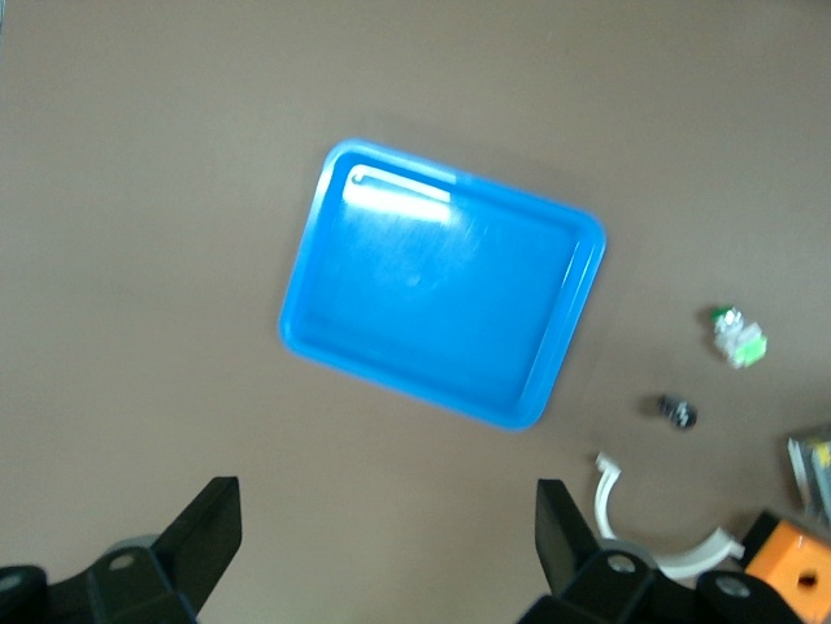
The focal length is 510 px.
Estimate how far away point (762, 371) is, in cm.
58.2
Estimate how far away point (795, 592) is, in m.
0.551
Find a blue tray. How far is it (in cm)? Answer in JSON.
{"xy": [439, 286], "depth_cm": 61.0}
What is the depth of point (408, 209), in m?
0.602
